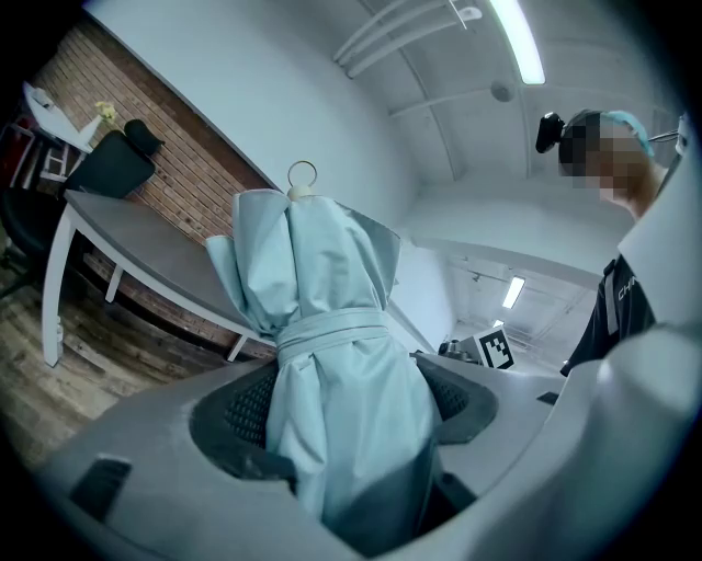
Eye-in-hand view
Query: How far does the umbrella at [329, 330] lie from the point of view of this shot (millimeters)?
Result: 94
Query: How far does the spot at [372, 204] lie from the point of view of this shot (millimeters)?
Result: 1684
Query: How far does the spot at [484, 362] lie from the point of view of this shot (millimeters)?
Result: 158
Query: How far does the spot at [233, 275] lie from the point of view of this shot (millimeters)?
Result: 95
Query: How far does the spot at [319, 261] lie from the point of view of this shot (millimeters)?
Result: 100
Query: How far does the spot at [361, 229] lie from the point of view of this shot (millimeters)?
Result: 110
